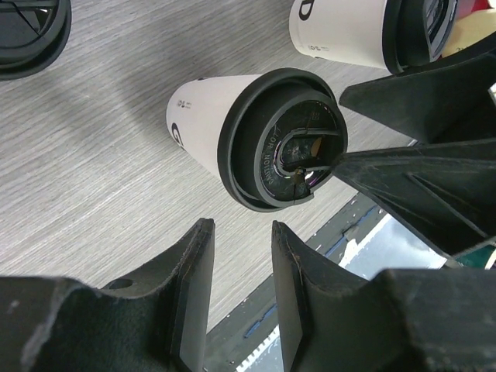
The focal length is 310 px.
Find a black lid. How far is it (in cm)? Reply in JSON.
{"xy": [39, 25], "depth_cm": 15.4}
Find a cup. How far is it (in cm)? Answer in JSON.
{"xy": [267, 132], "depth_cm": 15.6}
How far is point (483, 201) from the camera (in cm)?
14.8
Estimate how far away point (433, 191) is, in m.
0.150
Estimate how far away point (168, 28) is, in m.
0.228
